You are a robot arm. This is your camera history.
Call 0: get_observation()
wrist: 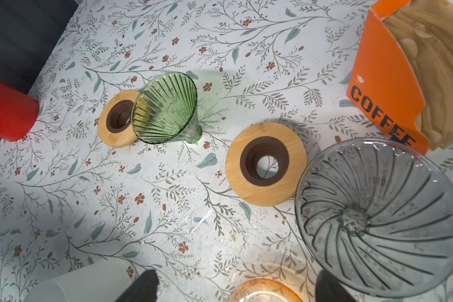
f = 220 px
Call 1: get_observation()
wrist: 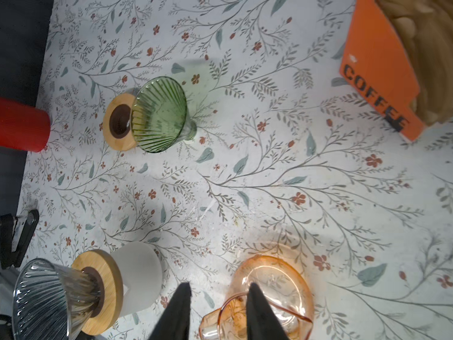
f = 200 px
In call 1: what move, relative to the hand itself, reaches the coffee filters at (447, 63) To get to the coffee filters at (447, 63): 7.2 inches to the right, 3.6 inches up and 4.6 inches forward.
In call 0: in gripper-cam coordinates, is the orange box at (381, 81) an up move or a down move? Nudge it up.
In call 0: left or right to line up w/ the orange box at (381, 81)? Right, no doubt.
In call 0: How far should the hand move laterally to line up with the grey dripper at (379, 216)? For the grey dripper at (379, 216): 5.6 inches to the right.
